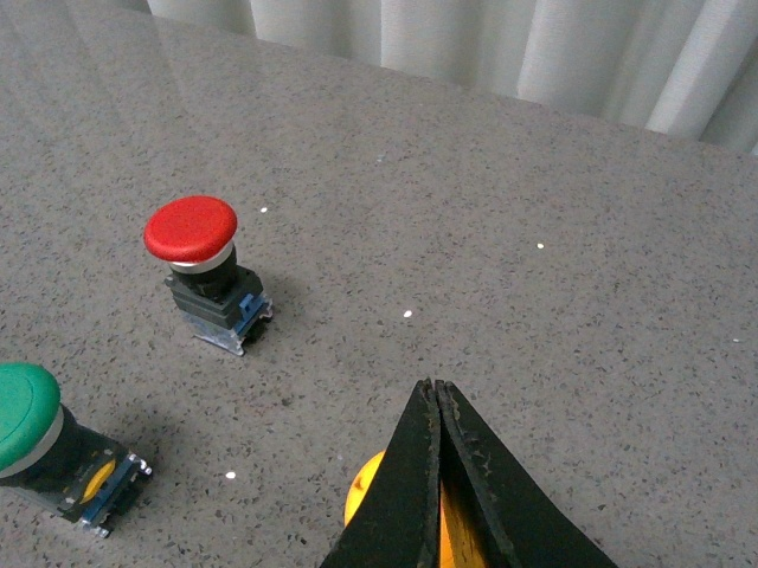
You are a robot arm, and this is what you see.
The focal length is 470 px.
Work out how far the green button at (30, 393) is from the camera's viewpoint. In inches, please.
5.8 inches from the camera.

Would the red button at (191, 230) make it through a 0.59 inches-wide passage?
no

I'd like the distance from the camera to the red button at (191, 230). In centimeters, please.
Maybe 19.5 centimeters.

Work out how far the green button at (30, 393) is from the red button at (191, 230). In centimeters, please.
Straight line: 8.1 centimeters.

